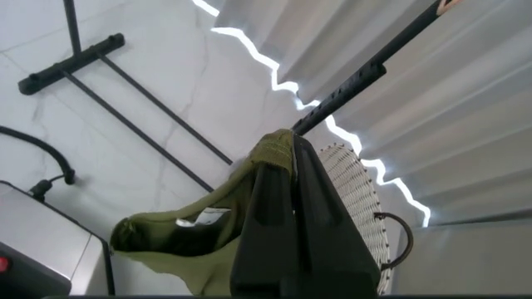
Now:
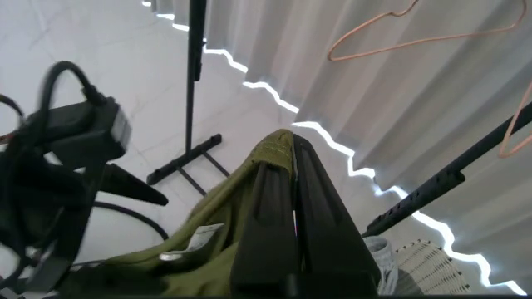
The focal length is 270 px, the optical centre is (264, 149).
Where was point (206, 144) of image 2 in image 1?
[103, 45]
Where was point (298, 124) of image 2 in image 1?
[218, 30]
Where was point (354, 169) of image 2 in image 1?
[278, 82]
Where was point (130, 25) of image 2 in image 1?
out of view
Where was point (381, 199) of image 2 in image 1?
[302, 111]
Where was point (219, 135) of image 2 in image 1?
[120, 36]
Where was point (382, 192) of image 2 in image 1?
[304, 106]
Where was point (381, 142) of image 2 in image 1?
[305, 53]
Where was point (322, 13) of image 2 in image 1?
out of view
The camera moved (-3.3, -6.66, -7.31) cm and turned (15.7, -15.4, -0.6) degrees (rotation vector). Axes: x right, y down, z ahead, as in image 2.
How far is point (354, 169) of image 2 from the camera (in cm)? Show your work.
In image 1: (278, 82)
Lens distortion: small
Without the rotation = (278, 82) rotated by (-15.7, 15.4, 0.6) degrees = (353, 157)
Parallax in y = 157 - 169 = -12 px
Pixels from centre = 157 - 149 = 8 px
Depth = (focal length × move down - pixels from centre × move ahead) / parallax = (270 × (-6.66) - 8 × (-7.31)) / (-12) = (-1798.2 - (-58.48)) / (-12) = -1739.72 / (-12) = 145.0 cm
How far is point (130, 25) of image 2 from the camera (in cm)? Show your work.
In image 1: out of view, so can't triangulate
Depth ≈ 172.1 cm
